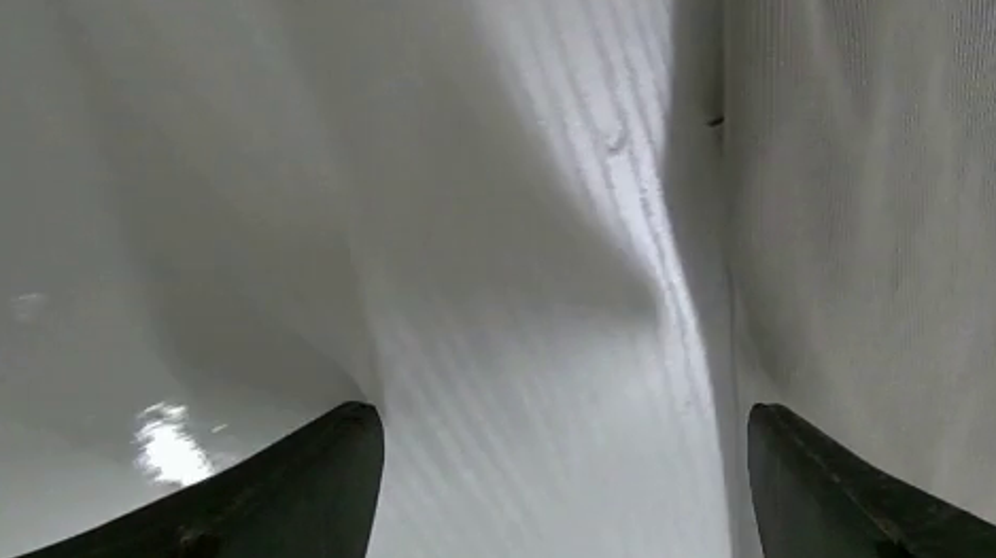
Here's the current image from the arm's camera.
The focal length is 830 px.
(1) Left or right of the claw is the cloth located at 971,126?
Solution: right
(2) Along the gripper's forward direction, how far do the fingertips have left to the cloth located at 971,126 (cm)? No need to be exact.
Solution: about 5 cm
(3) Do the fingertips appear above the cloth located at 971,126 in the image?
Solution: no
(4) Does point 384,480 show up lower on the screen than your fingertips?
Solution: yes
